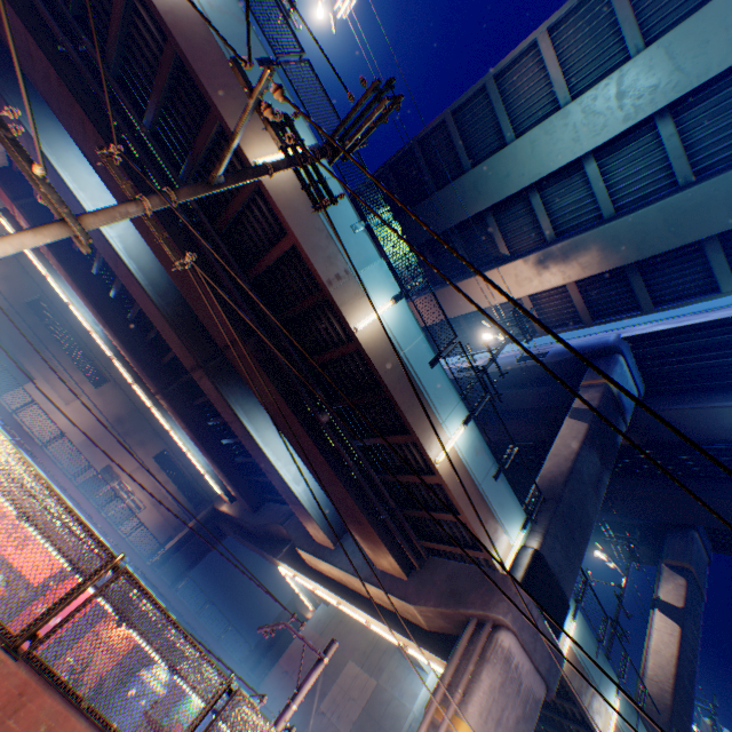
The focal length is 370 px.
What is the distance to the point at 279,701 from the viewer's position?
24.8 metres

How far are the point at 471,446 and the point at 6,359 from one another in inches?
1889

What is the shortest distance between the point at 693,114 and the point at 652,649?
26.5m

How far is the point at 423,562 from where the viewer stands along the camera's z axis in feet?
48.9

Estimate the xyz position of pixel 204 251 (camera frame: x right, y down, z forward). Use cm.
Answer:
(-511, -363, 1155)

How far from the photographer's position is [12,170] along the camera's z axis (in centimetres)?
2223

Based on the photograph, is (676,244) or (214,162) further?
(676,244)

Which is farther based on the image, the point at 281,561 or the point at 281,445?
the point at 281,561

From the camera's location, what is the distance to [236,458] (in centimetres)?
2742

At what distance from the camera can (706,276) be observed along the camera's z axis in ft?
56.4

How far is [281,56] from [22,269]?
4351cm

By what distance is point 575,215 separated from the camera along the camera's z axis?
61.8 ft

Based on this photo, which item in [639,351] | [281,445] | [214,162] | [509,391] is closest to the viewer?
[214,162]

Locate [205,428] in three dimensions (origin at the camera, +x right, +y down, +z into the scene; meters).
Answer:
(-11.64, 4.51, 26.50)

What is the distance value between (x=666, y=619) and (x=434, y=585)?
700 inches

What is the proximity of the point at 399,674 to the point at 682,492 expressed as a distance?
2100 centimetres

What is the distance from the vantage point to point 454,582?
43.7 feet

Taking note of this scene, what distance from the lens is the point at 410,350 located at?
468 inches

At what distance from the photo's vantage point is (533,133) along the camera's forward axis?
55.2 ft

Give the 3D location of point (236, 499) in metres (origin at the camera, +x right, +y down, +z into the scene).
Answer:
(-11.39, 11.70, 32.12)

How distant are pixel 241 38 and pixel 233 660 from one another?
3426 cm

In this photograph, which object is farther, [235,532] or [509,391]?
[235,532]

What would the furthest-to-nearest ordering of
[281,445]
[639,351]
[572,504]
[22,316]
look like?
[22,316]
[639,351]
[281,445]
[572,504]
